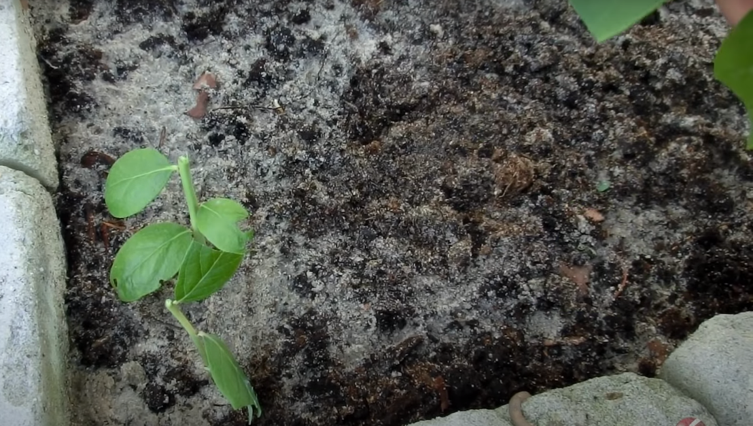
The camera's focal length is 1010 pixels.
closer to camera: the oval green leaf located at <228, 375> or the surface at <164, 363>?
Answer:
the oval green leaf located at <228, 375>
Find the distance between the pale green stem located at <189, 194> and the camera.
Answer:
around 832 millimeters
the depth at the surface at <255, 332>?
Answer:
around 1005 millimeters
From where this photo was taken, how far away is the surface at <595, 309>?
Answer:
around 1025 millimeters
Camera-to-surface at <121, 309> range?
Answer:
around 1002 millimeters
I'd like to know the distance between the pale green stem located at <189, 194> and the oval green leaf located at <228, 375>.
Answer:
around 154 millimeters
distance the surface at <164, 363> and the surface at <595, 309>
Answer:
around 434 millimeters
